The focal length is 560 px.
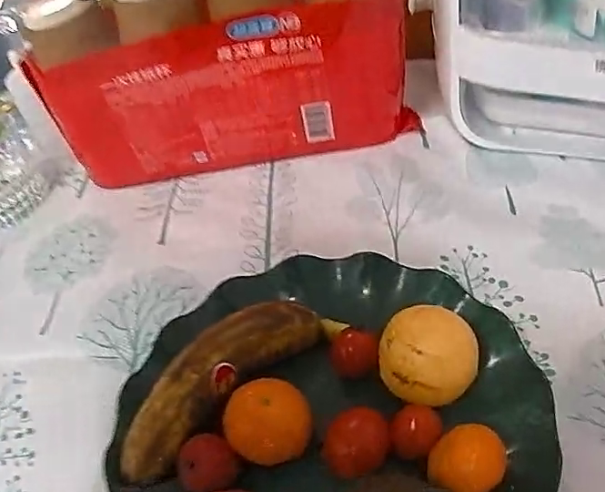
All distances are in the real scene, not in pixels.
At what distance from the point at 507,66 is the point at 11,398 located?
424mm

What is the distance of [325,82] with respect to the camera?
41.1cm

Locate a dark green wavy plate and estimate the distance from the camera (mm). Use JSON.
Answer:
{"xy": [530, 458], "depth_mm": 245}

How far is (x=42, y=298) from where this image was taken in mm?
404

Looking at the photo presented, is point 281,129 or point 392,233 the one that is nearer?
point 392,233

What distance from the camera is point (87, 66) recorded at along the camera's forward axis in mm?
370

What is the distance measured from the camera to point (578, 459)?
0.26 metres

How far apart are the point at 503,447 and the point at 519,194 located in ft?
0.75

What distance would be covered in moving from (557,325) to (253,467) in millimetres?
205

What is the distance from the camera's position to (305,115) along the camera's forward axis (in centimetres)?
43.4

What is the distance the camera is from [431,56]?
0.57 m

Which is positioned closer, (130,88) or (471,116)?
(130,88)

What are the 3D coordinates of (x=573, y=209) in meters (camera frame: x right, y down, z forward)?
(0.207, -0.036, 0.392)

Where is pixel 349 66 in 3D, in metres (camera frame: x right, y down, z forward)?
(0.035, -0.135, 0.402)

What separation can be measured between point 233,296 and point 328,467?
122 millimetres

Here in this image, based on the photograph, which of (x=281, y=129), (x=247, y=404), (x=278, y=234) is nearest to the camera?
(x=247, y=404)

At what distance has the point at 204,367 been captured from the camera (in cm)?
28.9

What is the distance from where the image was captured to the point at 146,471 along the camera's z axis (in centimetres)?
26.0
